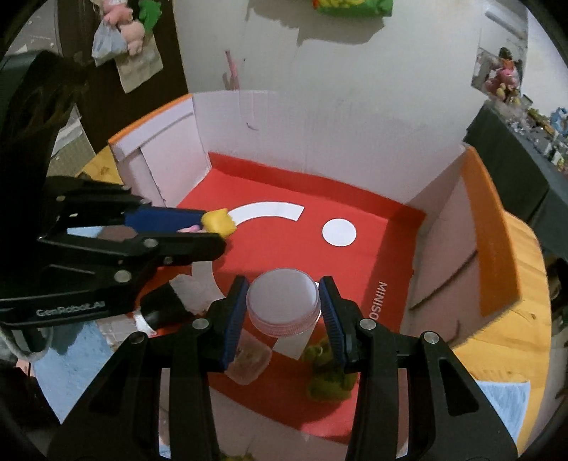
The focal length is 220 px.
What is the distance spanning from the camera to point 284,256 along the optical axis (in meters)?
0.191

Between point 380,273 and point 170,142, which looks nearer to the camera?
point 380,273

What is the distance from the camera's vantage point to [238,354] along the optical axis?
126 mm

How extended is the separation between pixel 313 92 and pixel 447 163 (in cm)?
111.1

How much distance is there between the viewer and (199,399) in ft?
0.140

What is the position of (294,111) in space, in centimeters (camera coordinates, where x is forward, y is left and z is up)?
(17.7, -1.1, 10.2)

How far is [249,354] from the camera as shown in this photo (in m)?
0.126

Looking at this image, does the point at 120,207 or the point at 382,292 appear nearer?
the point at 120,207

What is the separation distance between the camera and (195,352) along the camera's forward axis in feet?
0.199

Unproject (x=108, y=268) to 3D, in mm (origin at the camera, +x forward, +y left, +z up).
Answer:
(68, 72, -18)

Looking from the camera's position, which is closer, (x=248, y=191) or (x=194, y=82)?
(x=248, y=191)

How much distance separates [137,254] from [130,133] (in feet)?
0.459

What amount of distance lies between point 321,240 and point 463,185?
0.441 ft

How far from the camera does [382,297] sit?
0.158 m

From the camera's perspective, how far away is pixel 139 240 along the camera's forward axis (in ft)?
0.297

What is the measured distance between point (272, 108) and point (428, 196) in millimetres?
164

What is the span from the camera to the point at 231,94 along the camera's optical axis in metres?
0.188
